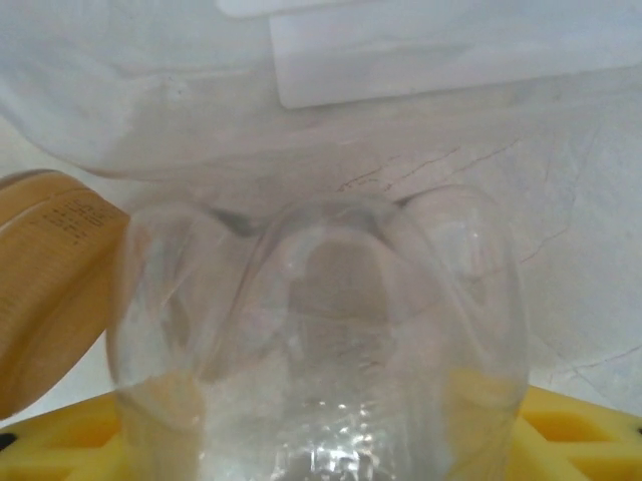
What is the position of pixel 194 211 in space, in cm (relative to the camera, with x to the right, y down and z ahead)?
(-2.9, -0.7, 9.3)

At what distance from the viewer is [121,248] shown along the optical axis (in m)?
0.082

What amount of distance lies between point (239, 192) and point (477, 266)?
0.195ft

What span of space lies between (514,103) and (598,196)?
3.1 cm

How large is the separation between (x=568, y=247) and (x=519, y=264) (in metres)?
0.013

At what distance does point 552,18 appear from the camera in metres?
0.088

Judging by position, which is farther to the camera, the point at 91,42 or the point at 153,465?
the point at 91,42

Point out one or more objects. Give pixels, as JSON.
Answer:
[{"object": "orange-labelled bottle", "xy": [45, 291]}]

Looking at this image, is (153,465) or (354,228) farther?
(354,228)

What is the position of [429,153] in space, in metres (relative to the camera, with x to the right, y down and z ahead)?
(0.027, -0.021, 0.093)

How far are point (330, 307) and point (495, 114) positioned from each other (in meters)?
0.059

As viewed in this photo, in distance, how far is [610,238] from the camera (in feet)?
0.313

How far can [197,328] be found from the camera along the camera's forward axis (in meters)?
0.085

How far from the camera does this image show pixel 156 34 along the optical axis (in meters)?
0.089

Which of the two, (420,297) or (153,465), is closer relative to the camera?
(153,465)

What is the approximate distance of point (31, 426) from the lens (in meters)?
0.066

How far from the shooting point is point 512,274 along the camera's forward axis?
97 mm

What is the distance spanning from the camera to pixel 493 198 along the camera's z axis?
94 millimetres
